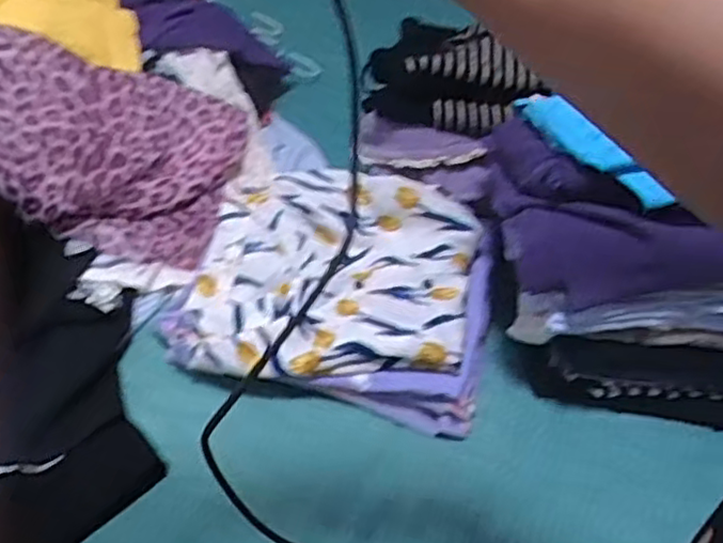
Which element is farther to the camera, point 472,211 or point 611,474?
point 472,211

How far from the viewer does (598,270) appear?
2.063ft

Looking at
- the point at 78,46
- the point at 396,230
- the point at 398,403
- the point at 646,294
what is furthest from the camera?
the point at 78,46

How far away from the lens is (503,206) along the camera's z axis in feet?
2.237

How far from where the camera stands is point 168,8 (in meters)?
1.093

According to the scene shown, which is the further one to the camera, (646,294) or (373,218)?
(373,218)

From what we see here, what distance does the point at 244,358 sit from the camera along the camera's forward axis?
731 millimetres

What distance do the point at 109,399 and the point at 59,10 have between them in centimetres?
53.2

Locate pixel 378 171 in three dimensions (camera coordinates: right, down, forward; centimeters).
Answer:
(2.0, -11.8, 84.6)

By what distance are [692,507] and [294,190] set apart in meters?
0.522

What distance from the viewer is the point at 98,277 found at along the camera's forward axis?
0.840 metres

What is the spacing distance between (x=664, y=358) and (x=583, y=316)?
0.103 m

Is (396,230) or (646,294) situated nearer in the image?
(646,294)

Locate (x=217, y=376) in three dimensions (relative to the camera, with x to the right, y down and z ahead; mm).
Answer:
(-151, 110, 750)

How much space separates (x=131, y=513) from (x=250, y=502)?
112mm

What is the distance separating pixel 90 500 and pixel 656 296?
0.553 m

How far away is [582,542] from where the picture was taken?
64.7 cm

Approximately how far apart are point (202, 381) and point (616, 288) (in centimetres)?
43.1

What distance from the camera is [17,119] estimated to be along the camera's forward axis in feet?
2.744

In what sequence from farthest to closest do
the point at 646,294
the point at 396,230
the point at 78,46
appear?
the point at 78,46 → the point at 396,230 → the point at 646,294

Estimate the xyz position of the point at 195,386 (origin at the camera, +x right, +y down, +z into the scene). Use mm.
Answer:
(-177, 123, 764)

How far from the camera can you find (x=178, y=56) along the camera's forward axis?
1018 millimetres

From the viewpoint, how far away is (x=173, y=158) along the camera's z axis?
935 mm
